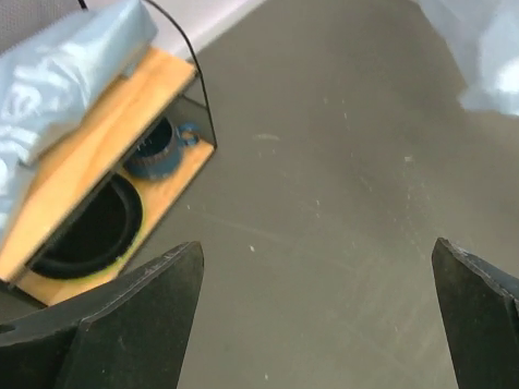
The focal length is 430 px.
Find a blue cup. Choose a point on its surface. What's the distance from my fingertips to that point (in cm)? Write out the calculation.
Where the fingertips would meet: pixel (315, 251), depth ≈ 14.9 cm
Blue cup: pixel (156, 158), depth ≈ 53.2 cm
Ahead = object depth - fingertip depth = 53.2 - 14.9 = 38.3 cm
Right of the fingertips ≈ -19.7 cm
Down from the fingertips ≈ -6.7 cm
Total distance = √(ahead² + right² + down²) = √(38.3² + (-19.7)² + (-6.7)²) = 43.6 cm
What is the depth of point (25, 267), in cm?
37.3
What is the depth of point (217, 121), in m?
0.658
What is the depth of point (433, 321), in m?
0.542
